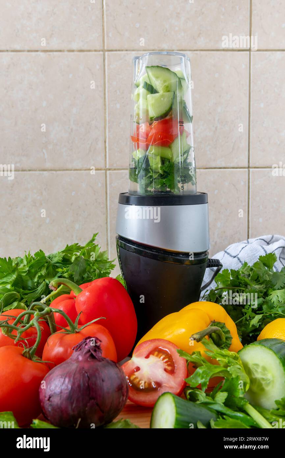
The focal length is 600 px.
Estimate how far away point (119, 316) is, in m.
0.674
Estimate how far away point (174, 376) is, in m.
0.586
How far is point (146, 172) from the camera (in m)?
0.724
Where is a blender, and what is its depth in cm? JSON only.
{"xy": [161, 196], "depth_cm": 70.4}
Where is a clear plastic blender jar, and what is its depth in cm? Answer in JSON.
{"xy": [161, 126], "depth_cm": 71.8}
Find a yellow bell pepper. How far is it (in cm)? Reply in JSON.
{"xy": [196, 327], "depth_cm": 64.2}
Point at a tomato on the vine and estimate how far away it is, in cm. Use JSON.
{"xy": [69, 341], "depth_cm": 58.8}
